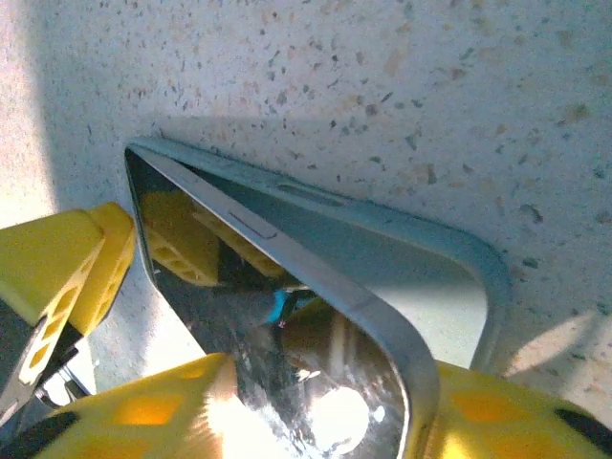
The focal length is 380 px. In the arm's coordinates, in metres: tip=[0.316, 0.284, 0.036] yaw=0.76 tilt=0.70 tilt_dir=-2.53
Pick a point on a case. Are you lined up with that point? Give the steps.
Case: pixel (402, 259)
Going straight down, the gripper lands at: (368, 324)
Gap right in the picture: about 0.013 m
Gap up in the picture: about 0.028 m
Picture right, in the arm's axes = (cos(yaw), sin(yaw)) = (cos(0.76), sin(0.76)) = (0.725, 0.689)
Picture up, in the arm's axes = (-sin(yaw), cos(yaw)) = (-0.689, 0.725)
Move = gap right * picture right + gap up * picture up = 0.013 * (0.725, 0.689) + 0.028 * (-0.689, 0.725) = (-0.010, 0.029) m
New position = tip + move = (0.316, 0.284) + (-0.010, 0.029) = (0.306, 0.313) m
Distance to move = sqrt((-0.010)^2 + 0.029^2) = 0.031 m
Lined up (within 0.02 m)? 0.031 >= 0.02, so no
